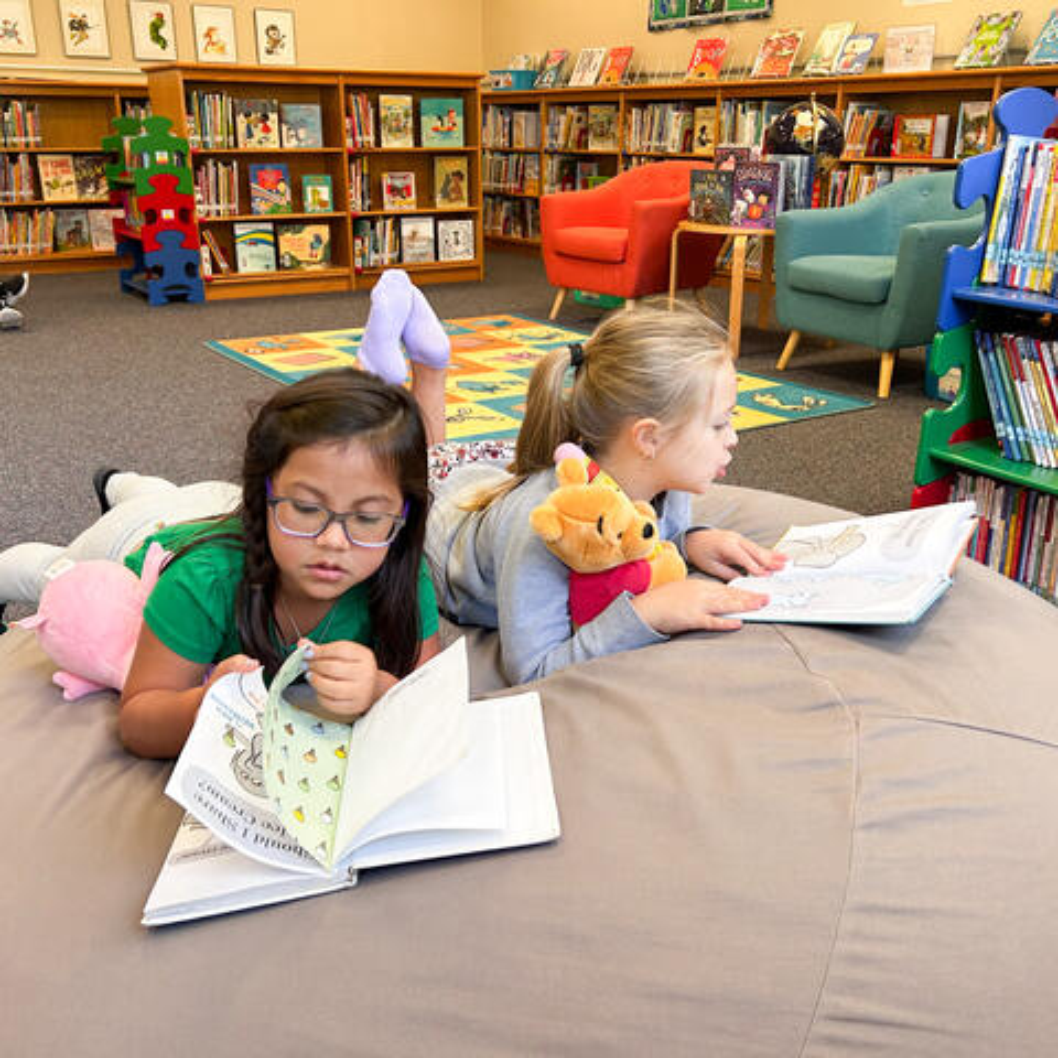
Farther one, the eyeglasses or the purple sock at column 386, row 327?

The purple sock

